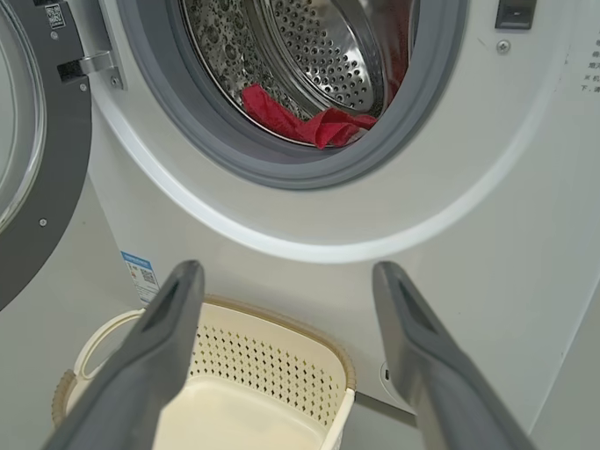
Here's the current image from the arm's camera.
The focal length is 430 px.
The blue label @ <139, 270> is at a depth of 599 mm.
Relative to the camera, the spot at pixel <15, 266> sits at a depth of 383 mm.
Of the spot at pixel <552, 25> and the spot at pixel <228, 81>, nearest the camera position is the spot at pixel <552, 25>.
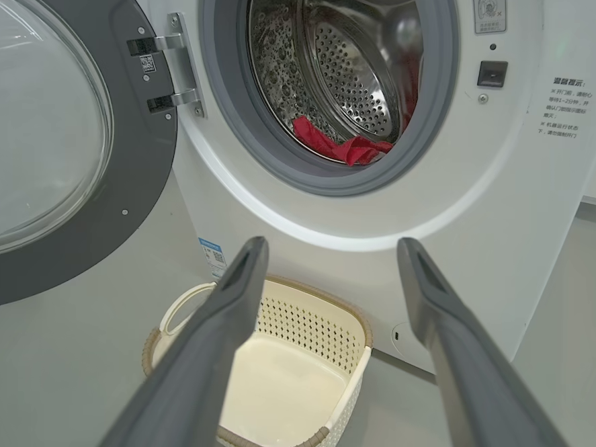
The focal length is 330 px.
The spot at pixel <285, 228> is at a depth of 484 mm.
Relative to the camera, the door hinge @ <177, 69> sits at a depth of 422 mm.
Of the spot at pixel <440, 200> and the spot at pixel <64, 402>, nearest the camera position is the spot at pixel <440, 200>.
